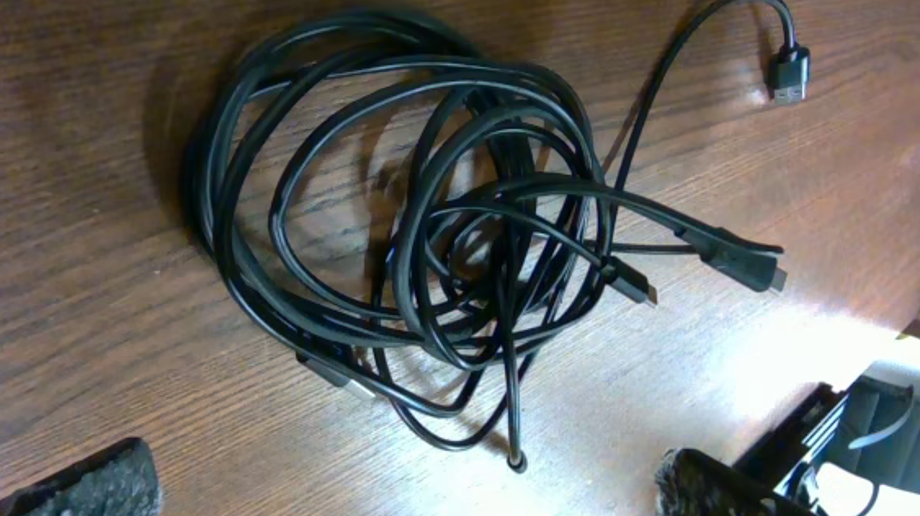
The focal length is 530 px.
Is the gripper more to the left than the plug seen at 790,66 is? Yes.
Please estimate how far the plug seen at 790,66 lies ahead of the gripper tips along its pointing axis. 19.7 cm.
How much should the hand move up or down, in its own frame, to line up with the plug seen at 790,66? Up by 5.6 cm.
